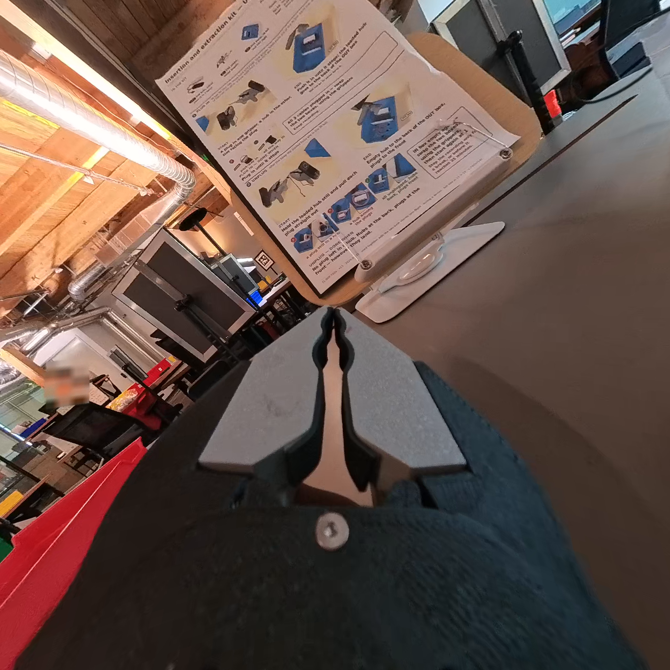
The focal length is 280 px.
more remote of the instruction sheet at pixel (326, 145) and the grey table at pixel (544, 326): the instruction sheet
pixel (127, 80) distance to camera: 255.4 cm
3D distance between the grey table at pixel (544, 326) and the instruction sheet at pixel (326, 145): 32.3 cm
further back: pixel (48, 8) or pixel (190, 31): pixel (190, 31)
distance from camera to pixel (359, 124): 35.3 cm
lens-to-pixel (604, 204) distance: 27.9 cm
